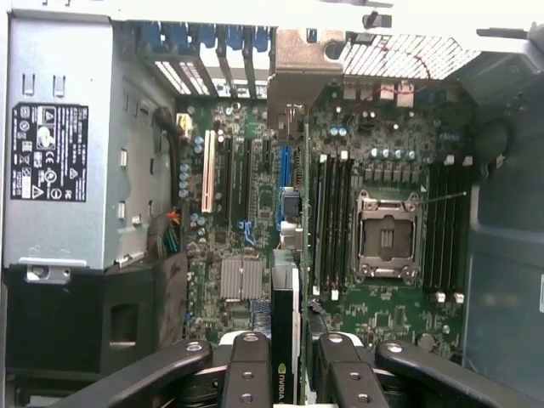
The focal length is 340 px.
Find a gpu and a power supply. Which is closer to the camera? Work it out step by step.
Gpu: at (285, 341), depth ≈ 12.2 cm
Power supply: at (64, 153), depth ≈ 22.0 cm
Comparison: 12.2 < 22.0
Closer: gpu
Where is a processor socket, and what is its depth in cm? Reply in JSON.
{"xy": [387, 239], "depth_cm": 36.7}
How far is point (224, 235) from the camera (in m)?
0.367
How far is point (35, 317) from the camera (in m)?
0.219
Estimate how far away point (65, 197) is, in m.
0.220
